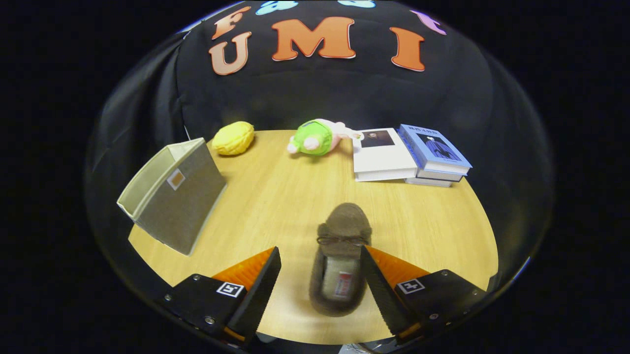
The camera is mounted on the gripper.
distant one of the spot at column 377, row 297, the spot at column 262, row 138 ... The spot at column 262, row 138
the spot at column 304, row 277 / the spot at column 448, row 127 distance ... 90.8 cm
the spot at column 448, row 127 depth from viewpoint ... 56.4 cm
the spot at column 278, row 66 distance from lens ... 51.9 cm
